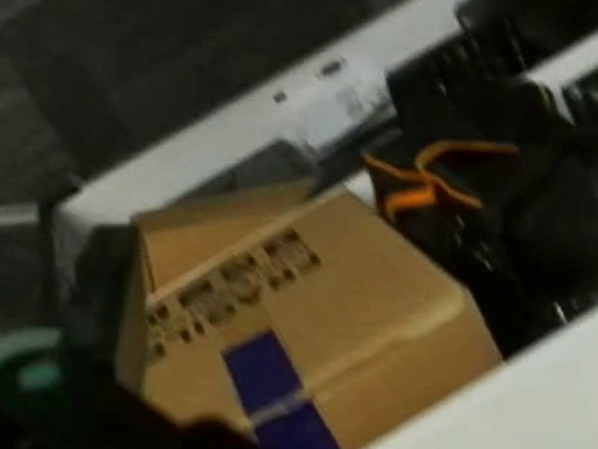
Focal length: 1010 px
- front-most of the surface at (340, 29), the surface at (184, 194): surface at (184, 194)
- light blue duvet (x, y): Not found
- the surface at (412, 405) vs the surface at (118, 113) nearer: surface at (412, 405)
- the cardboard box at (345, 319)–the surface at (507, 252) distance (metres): 0.15
